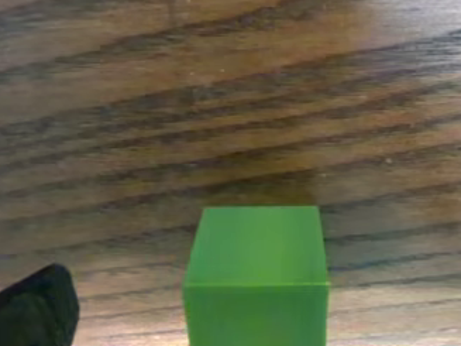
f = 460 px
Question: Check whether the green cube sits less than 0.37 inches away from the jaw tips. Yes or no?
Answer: no

